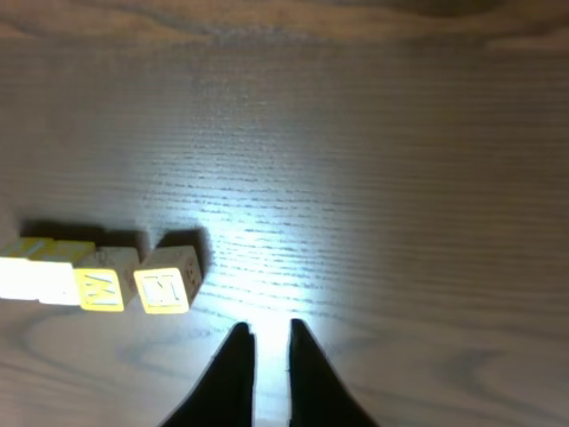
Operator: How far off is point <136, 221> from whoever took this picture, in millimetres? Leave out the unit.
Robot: 246
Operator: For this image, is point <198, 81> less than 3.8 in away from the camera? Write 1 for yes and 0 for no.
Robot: 0
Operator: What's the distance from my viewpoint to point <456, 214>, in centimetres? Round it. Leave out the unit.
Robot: 22
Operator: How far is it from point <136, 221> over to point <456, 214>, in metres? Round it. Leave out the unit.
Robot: 0.20
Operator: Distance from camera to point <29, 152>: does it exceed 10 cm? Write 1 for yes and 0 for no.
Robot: 1
